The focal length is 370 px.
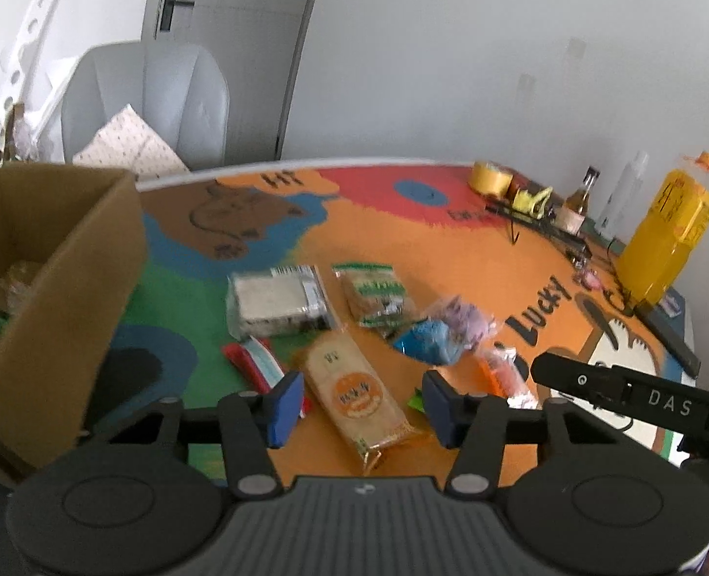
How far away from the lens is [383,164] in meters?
0.619

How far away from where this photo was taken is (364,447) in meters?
0.189

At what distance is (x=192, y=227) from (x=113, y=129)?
0.641 m

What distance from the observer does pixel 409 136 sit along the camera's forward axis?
126.0 cm

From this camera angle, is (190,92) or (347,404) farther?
(190,92)

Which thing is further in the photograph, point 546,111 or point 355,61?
point 355,61

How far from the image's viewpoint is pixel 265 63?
63.18 inches

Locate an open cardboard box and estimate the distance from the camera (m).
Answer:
(65, 282), 0.138 m

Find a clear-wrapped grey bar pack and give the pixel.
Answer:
[275,301]

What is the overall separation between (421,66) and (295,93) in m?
0.910

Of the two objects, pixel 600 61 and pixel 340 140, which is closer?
pixel 600 61

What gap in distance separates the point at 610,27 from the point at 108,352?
117.8 cm

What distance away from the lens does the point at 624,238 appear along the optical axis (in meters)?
0.710

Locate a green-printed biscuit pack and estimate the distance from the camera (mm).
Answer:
[374, 291], 293 mm

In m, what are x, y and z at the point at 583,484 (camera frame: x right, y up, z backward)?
(0.043, -0.037, -0.051)

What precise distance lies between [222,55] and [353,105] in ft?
2.410

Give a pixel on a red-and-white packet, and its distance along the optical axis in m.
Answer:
(255,362), 0.220 m

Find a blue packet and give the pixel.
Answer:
[429, 342]

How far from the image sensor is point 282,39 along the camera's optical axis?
155.8cm

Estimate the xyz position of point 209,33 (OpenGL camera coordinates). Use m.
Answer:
(-0.701, 1.214, -1.326)

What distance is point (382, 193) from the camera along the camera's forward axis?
1.684ft

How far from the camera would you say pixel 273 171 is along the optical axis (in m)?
0.492

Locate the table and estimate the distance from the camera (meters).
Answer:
[465,268], 0.404 meters
